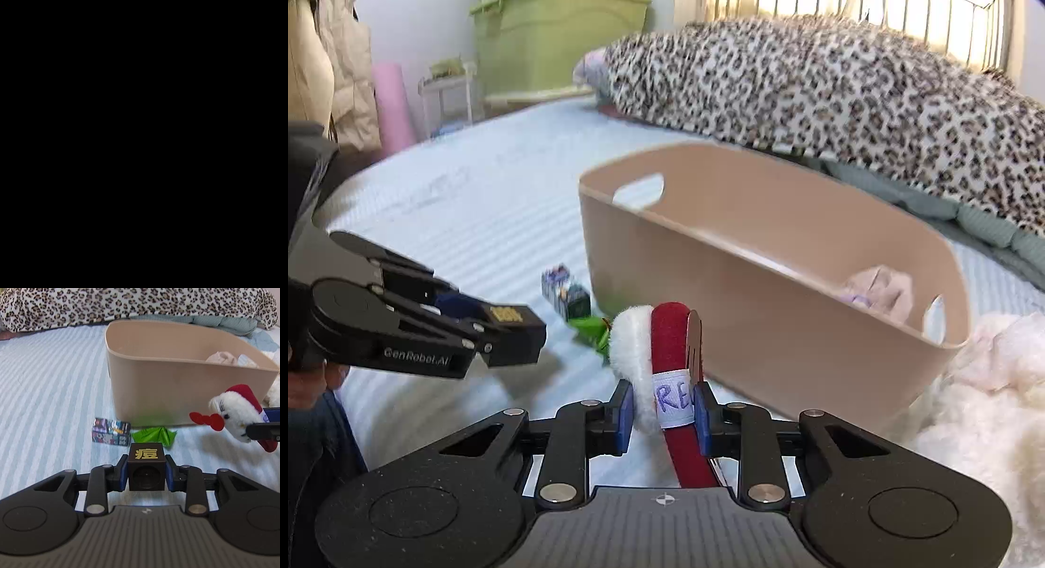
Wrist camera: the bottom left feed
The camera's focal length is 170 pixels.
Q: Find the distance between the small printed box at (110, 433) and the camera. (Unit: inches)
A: 8.6 in
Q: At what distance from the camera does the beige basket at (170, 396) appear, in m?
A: 0.214 m
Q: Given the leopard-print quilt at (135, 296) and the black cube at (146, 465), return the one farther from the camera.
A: The leopard-print quilt
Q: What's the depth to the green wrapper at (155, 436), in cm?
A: 23.5 cm
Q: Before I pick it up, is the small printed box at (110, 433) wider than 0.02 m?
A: Yes
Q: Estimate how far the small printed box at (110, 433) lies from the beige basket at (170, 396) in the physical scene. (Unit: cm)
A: 8.9 cm
